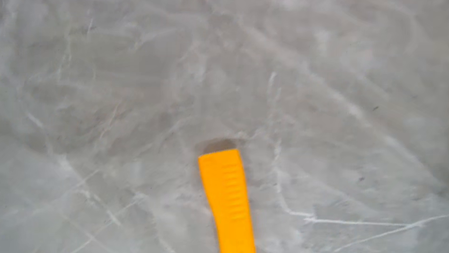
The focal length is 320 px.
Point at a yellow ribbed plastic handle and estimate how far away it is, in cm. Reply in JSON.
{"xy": [220, 166], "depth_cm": 25.6}
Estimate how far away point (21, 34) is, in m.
0.294
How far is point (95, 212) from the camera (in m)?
0.260
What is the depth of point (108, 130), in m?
0.276
